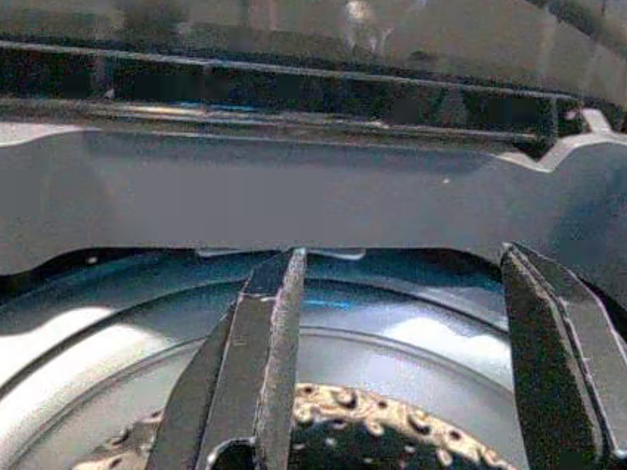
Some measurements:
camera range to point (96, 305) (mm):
337
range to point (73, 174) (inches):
10.9
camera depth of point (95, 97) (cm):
27.8
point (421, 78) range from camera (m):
0.328
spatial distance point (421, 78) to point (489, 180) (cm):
6.8
